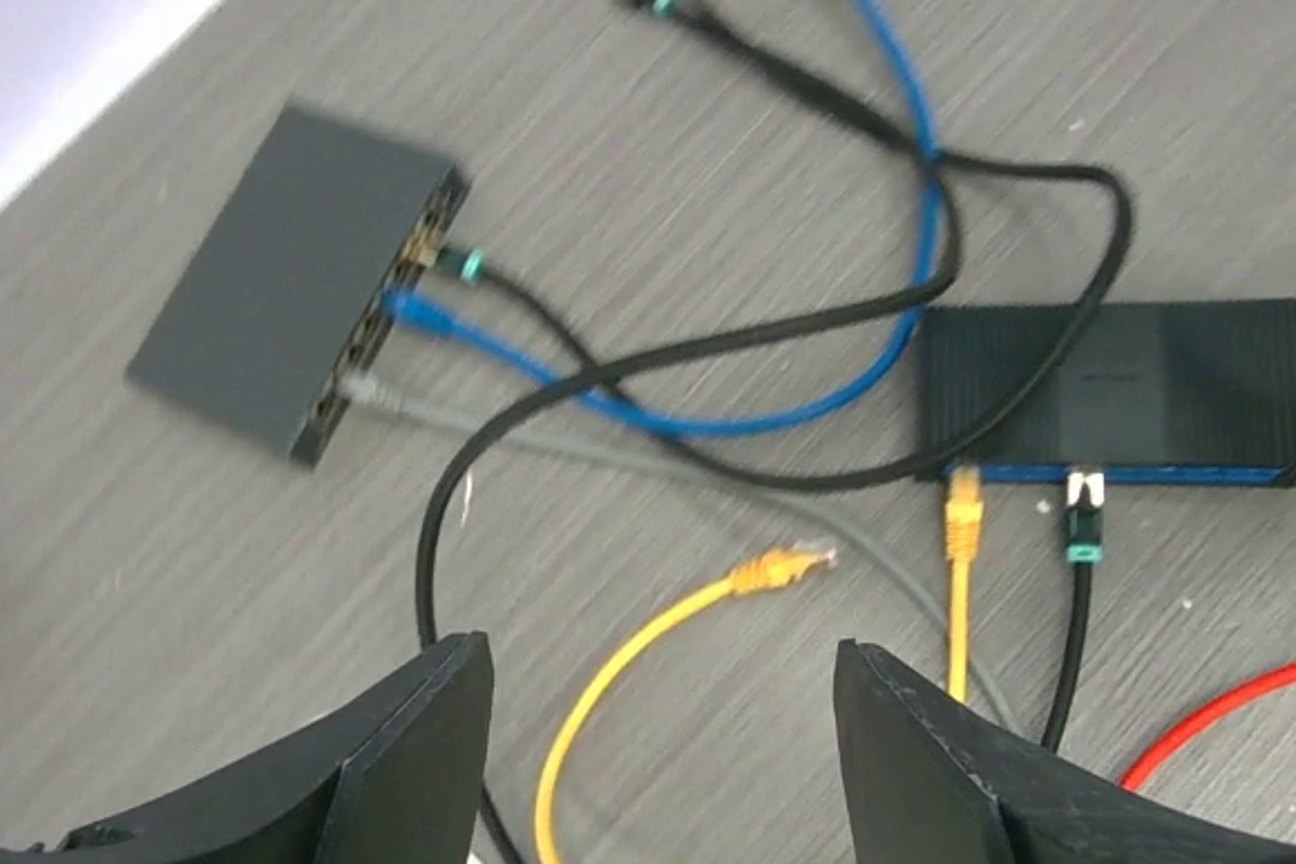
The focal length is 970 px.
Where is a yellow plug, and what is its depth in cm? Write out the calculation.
Position in the image: (778, 568)
Edge pixels: (730, 590), (820, 549)
Size in the image = √((820 − 730)² + (590 − 549)²) = 99 px
Actual size ≈ 3.9 cm
Depth = focal length × actual size ÷ size in the image = 970 × 3.9 ÷ 99 = 38.2 cm
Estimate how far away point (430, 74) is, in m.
0.489
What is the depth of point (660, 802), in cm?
37.6
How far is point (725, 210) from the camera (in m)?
0.437
